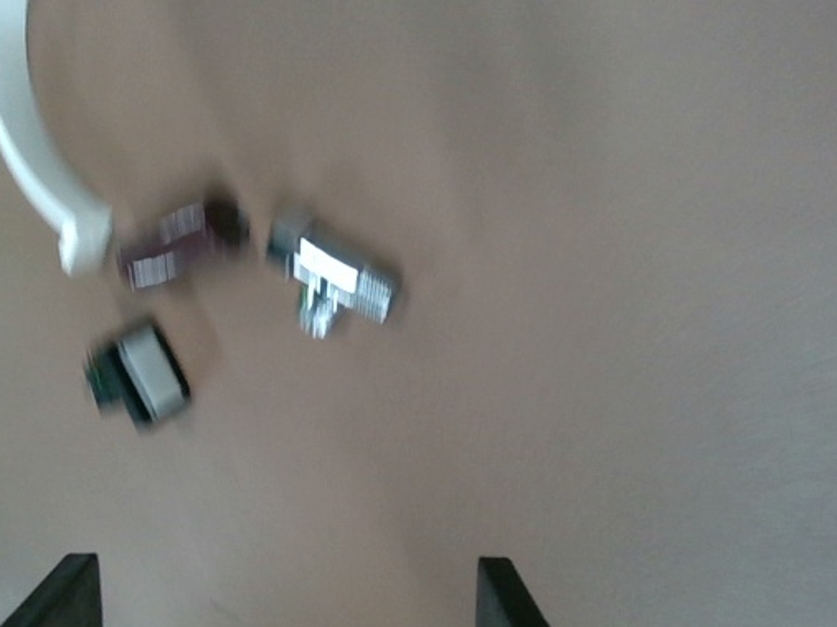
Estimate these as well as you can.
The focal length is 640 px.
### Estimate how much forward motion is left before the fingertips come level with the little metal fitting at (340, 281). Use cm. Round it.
11 cm or so.

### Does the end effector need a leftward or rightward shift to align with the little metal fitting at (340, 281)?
Looks like right.

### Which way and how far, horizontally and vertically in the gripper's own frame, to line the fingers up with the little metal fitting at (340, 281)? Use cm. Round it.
You'd move 2 cm right and 8 cm up.

